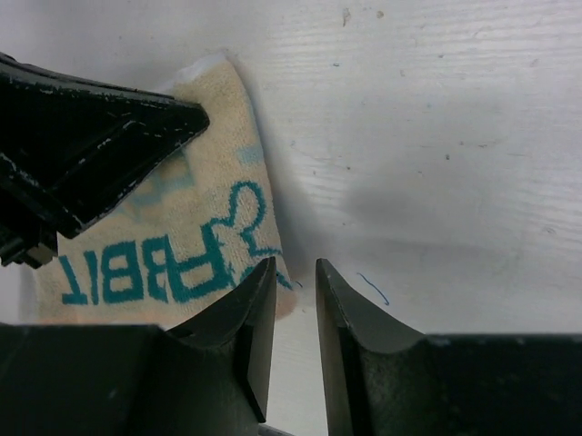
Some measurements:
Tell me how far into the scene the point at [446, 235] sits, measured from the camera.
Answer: 17.1cm
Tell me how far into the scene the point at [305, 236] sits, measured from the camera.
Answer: 20.2cm
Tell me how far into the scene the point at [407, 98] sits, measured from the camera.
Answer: 15.8cm
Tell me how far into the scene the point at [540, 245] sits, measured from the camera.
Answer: 15.6cm
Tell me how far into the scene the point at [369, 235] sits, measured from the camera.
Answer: 18.6cm
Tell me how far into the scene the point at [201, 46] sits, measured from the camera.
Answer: 18.9cm
